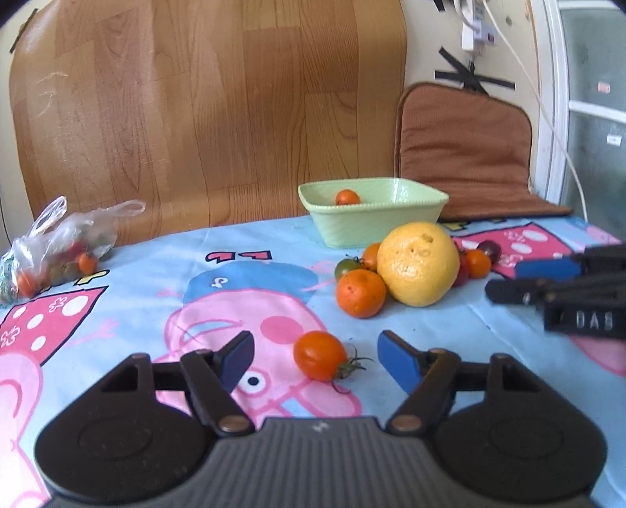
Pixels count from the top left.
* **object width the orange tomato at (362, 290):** 1.5 inches
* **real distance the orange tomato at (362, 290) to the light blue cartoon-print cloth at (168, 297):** 7.3 inches
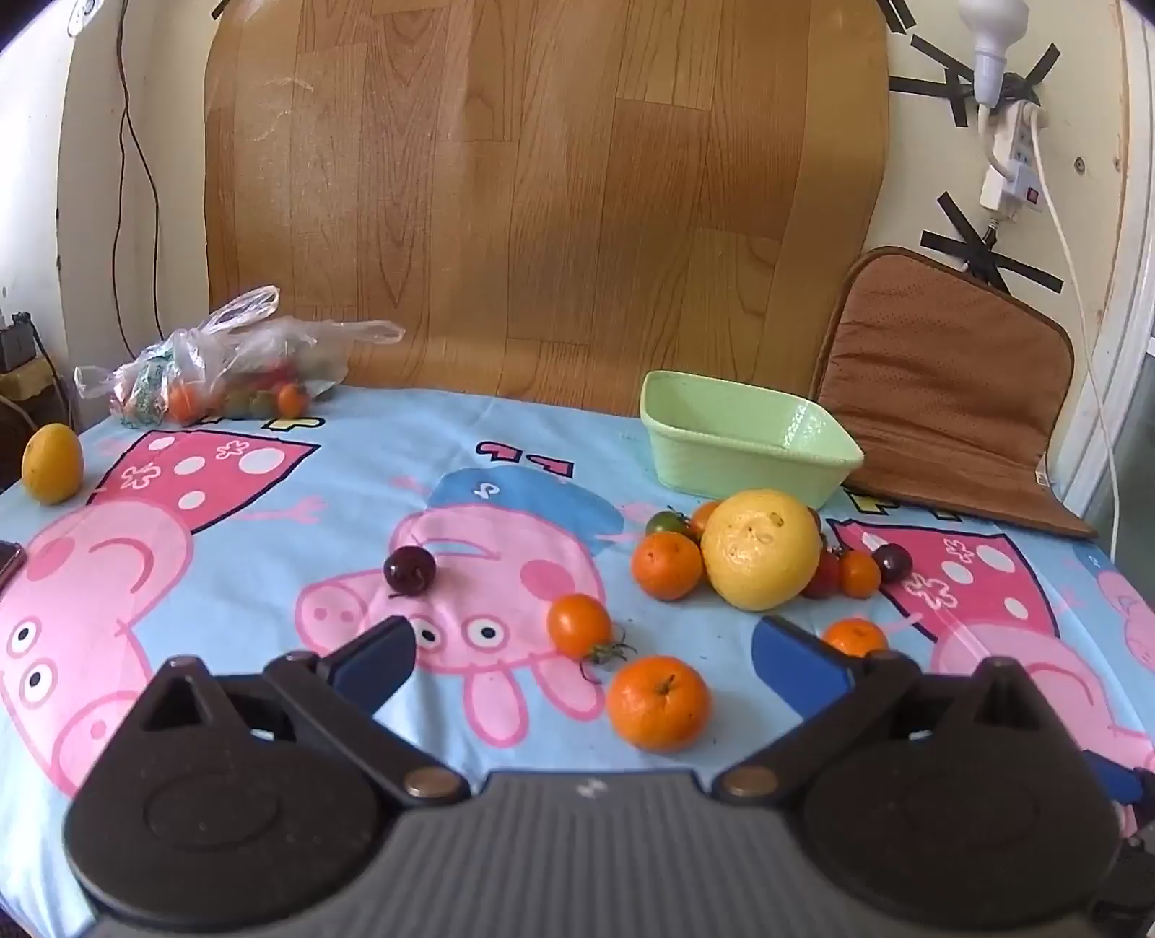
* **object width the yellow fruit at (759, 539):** 2.5 inches
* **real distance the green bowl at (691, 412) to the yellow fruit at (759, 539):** 10.5 inches
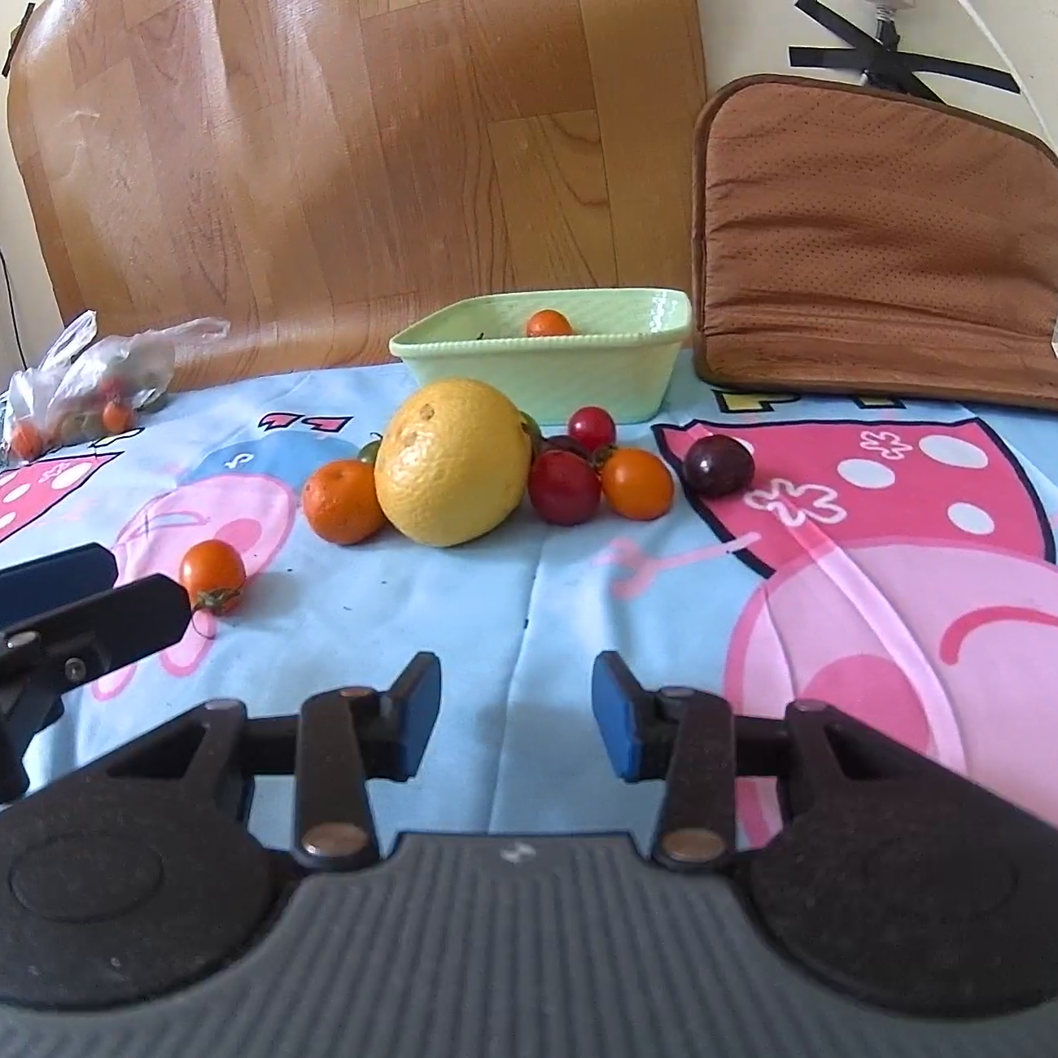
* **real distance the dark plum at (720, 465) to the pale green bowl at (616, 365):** 3.5 inches
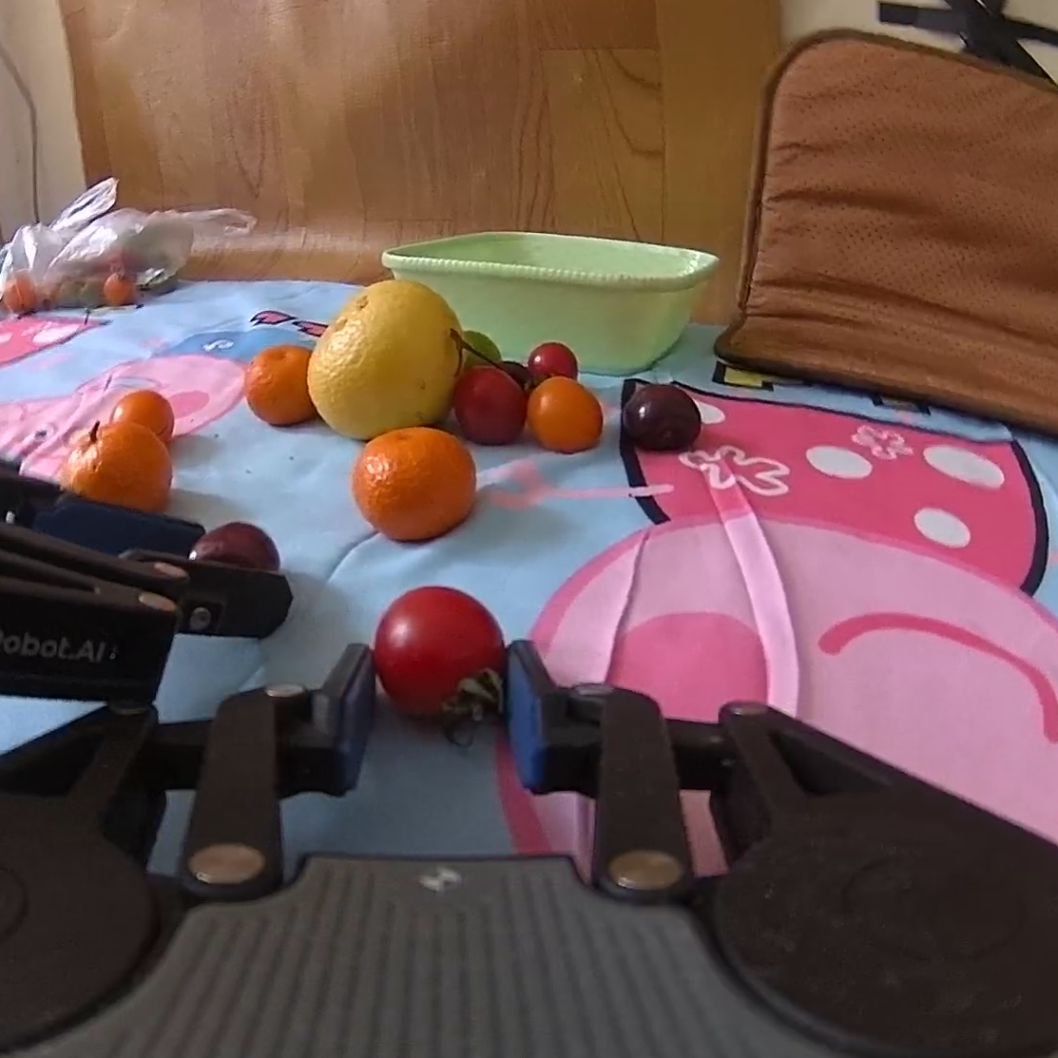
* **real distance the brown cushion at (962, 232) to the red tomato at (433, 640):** 19.0 inches
